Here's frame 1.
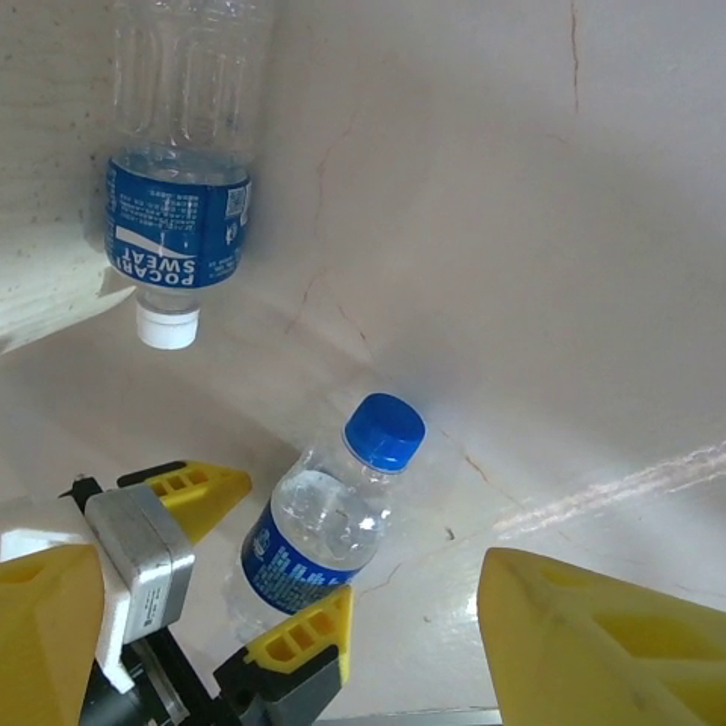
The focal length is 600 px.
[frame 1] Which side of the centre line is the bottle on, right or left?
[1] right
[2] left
[2]
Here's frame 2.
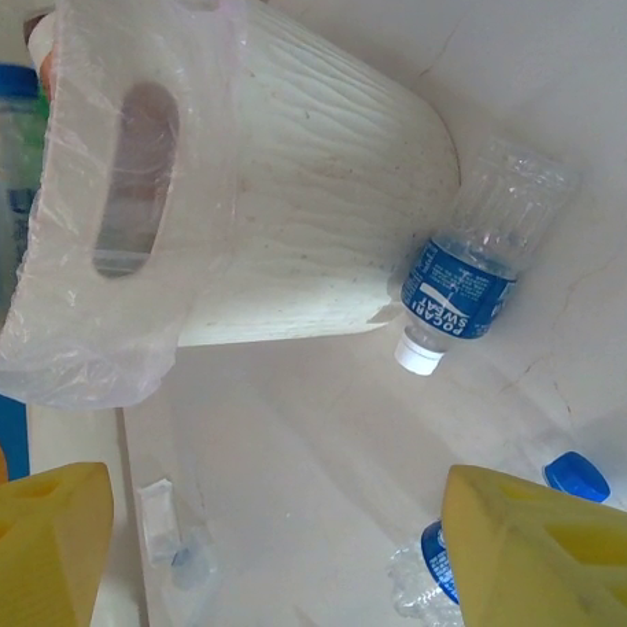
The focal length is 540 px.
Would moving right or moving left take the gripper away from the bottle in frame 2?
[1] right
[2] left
[2]
